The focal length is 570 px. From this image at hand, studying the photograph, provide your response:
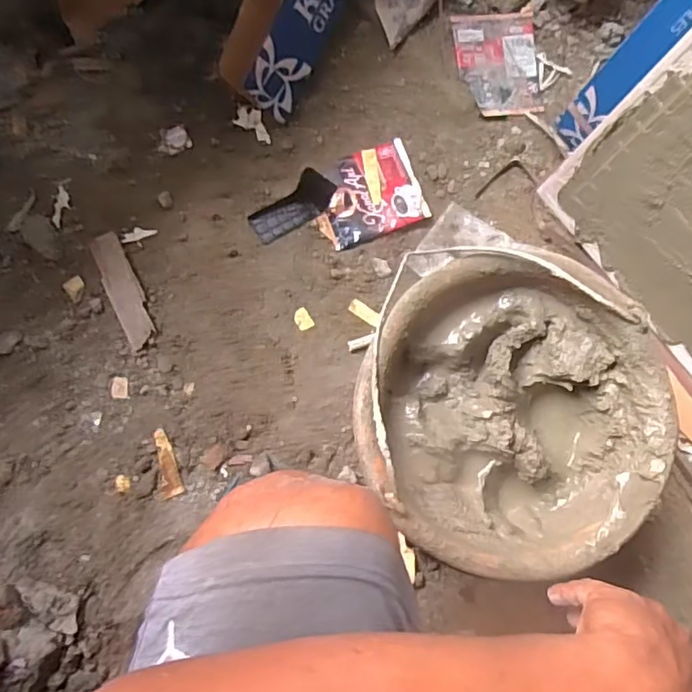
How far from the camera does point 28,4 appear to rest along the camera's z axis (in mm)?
664

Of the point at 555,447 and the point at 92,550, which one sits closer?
the point at 555,447

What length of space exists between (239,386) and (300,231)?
178mm

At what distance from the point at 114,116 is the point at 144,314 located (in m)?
0.23

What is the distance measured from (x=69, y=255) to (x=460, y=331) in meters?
0.42

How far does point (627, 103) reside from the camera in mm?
520

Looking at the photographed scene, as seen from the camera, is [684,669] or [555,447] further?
[555,447]

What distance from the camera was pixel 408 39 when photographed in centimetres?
64.5

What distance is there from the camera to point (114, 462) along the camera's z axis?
1.955 feet

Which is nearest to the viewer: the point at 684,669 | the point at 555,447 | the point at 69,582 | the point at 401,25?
the point at 684,669

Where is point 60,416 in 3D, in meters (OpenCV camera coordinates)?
(-0.284, 0.075, 0.604)

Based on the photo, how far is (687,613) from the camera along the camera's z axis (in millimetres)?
551

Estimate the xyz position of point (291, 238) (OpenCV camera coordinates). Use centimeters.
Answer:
(-5.4, -11.1, 62.9)

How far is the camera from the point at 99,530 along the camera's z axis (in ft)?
1.93

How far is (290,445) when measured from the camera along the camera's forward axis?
601mm

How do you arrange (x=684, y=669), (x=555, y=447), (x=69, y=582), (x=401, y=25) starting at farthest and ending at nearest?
(x=401, y=25) → (x=69, y=582) → (x=555, y=447) → (x=684, y=669)

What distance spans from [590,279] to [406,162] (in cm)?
26.8

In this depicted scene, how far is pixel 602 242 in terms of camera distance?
602 mm

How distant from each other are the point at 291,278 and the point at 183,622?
1.325 ft

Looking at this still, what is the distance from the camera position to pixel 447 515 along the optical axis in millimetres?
450

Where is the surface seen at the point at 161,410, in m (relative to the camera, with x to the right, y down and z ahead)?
(-0.186, 0.070, 0.608)

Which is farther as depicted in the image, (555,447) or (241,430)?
(241,430)

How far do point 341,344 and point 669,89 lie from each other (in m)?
0.38
